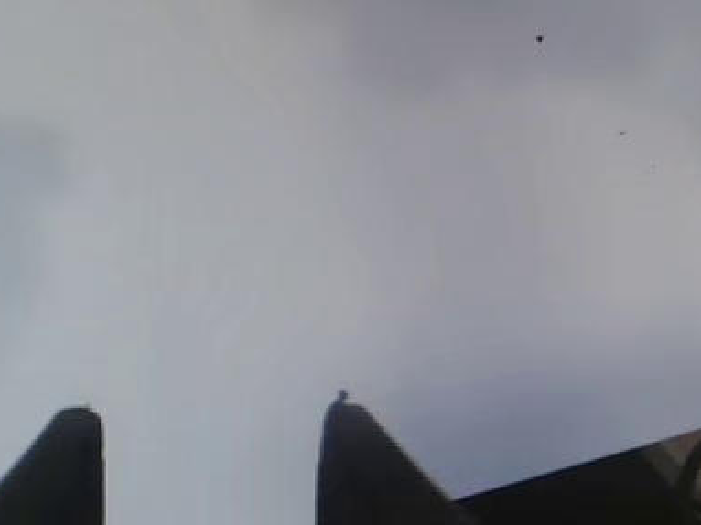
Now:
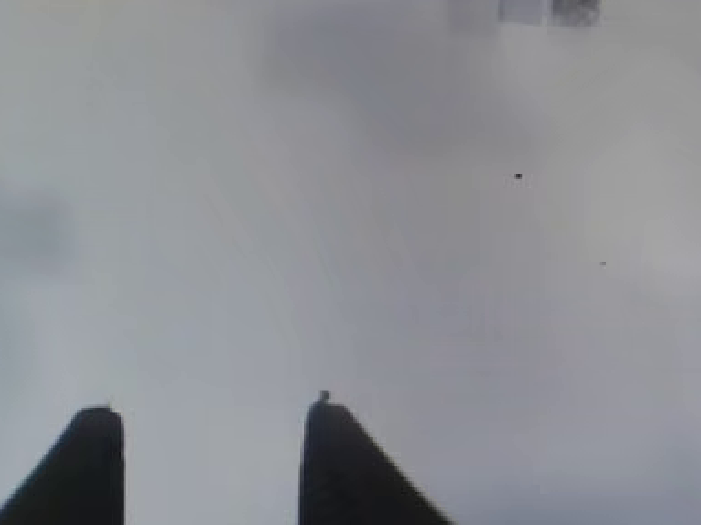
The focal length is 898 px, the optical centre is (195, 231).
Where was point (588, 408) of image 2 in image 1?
[593, 284]
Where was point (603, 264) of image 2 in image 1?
[619, 135]
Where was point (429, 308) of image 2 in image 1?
[436, 178]
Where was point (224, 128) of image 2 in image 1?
out of view
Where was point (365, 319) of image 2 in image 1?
[369, 188]
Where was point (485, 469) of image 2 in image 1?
[485, 342]
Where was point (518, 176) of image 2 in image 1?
[538, 40]
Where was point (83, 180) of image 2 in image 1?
[76, 33]
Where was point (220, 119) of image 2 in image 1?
out of view
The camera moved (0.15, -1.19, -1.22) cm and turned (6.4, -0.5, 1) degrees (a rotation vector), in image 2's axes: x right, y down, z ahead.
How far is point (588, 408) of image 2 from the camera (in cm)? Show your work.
In image 1: (593, 284)
Lens distortion: small
Corrected for the turn = (593, 284) rotated by (-6.4, 0.5, -1) degrees = (609, 379)
Shift in y = 379 - 408 = -29 px
Pixels from centre = 379 - 231 = 148 px
Depth = (focal length * move down - pixels from centre * move ahead) / shift = (898 * (-1.19) - 148 * (-1.22)) / (-29) = (-1068.62 - (-180.56)) / (-29) = -888.06 / (-29) = 30.6 cm
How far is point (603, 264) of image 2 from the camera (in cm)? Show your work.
In image 1: (619, 135)
Lens distortion: small
Corrected for the turn = (619, 135) rotated by (-6.4, 0.5, -1) degrees = (625, 228)
Shift in y = 228 - 264 = -36 px
Pixels from centre = 228 - 231 = -3 px
Depth = (focal length * move down - pixels from centre * move ahead) / shift = (898 * (-1.19) - (-3) * (-1.22)) / (-36) = (-1068.62 - 3.66) / (-36) = -1072.28 / (-36) = 29.8 cm
